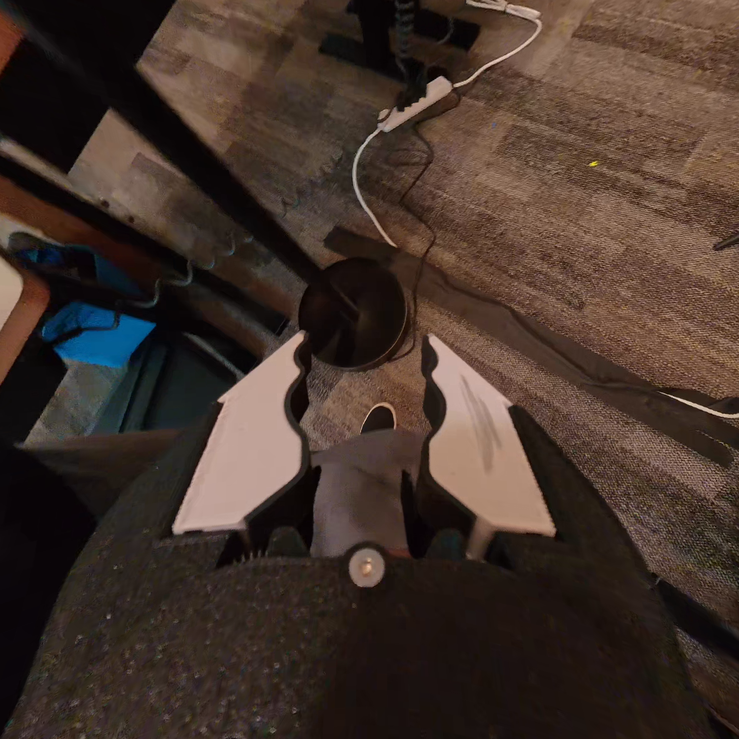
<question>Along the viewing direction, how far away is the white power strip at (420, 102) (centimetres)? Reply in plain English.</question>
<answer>The estimated depth of the white power strip at (420, 102) from the camera is 100.7 centimetres.</answer>
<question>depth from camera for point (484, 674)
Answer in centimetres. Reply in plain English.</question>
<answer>In this image, the depth of point (484, 674) is roughly 4.1 centimetres.</answer>
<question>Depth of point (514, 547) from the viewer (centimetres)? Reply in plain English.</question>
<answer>In this image, the depth of point (514, 547) is roughly 5.8 centimetres.</answer>
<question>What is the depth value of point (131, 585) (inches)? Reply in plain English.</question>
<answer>Point (131, 585) is at a depth of 2.1 inches.</answer>
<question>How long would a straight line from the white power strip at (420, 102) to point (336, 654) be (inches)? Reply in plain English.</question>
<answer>The direct distance between the white power strip at (420, 102) and point (336, 654) works out to 52.6 inches.</answer>
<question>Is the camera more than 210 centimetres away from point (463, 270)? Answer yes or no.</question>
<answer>no</answer>
